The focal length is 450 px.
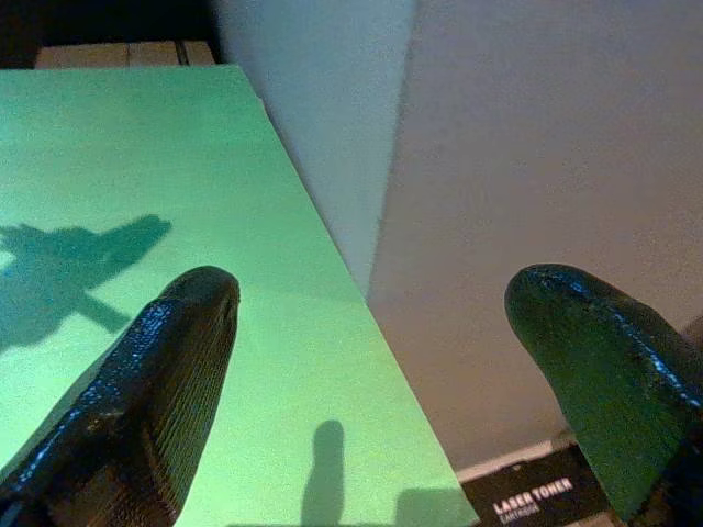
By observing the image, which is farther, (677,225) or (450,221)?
(677,225)

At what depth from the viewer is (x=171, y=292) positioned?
0.261 feet

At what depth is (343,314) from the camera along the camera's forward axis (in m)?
0.288

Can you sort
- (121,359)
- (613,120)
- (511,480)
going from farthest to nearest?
(511,480) → (613,120) → (121,359)

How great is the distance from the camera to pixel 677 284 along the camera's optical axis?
436 millimetres

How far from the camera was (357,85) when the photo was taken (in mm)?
237

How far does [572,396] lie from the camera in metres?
0.082

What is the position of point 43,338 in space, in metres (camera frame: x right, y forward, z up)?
(-0.174, 0.253, -0.045)

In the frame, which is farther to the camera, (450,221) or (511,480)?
(511,480)

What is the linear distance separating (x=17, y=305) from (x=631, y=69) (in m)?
0.370

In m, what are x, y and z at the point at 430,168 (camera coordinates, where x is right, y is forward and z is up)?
(0.042, 0.230, 0.048)

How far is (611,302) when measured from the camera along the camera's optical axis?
7.4cm

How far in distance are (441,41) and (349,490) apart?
0.205 m

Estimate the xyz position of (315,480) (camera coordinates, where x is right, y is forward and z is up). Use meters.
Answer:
(-0.016, 0.211, -0.105)

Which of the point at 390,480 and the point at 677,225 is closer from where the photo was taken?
the point at 390,480

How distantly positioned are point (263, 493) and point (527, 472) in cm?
60.7

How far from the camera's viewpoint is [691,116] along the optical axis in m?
0.265

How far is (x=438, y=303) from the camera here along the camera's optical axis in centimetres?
32.1

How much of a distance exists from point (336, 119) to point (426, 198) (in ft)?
0.269

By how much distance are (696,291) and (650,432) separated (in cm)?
51.6

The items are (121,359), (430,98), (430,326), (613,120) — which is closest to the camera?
(121,359)

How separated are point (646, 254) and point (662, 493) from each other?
37.1cm

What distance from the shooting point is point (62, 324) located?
26.2cm
